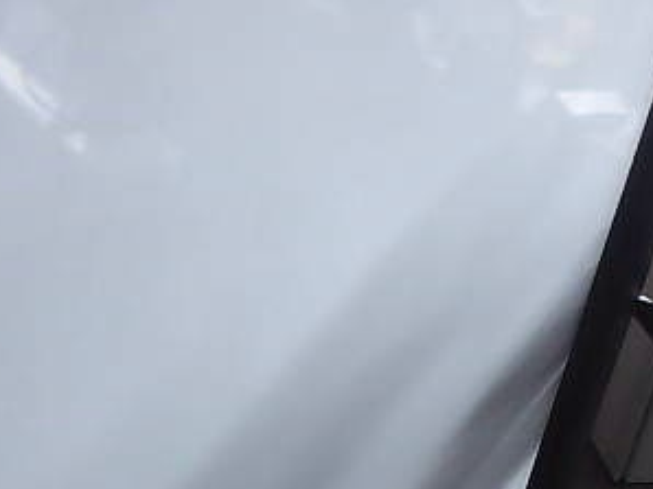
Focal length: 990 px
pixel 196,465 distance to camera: 20 inches.
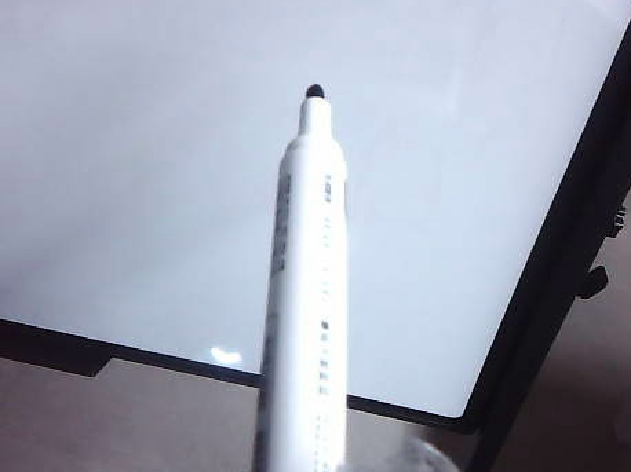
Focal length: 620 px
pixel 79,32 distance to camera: 16 inches.
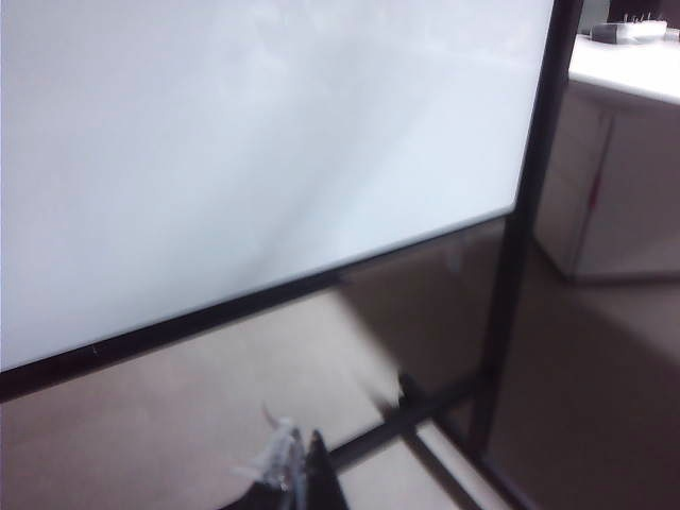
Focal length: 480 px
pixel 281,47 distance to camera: 17 inches.
